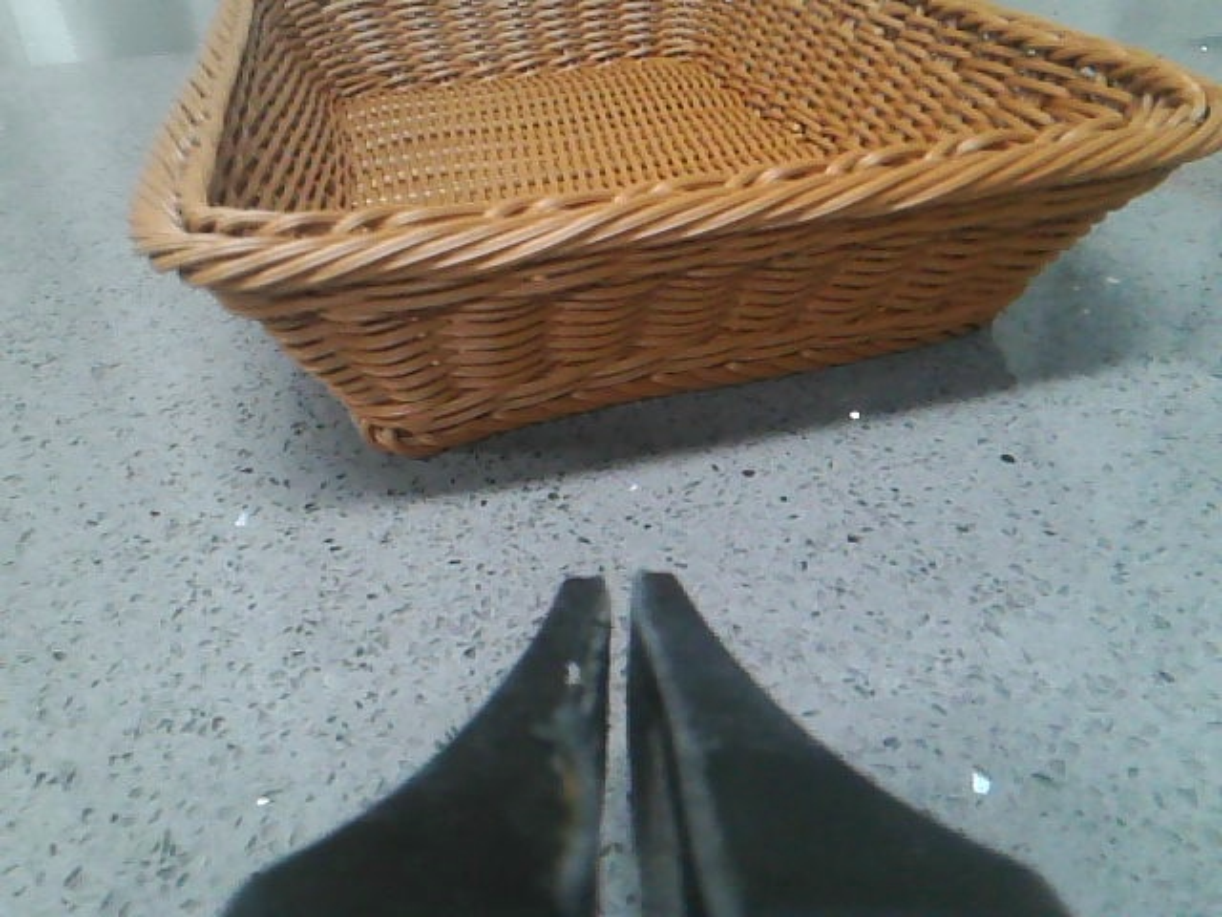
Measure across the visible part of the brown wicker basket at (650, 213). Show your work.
Actual span ≈ 20.5 cm
Edges: (132, 228), (1091, 228)
Apparent span = 1091 − 132 = 959 px
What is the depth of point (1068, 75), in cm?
25.1
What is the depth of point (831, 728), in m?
0.156
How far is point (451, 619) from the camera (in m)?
0.180
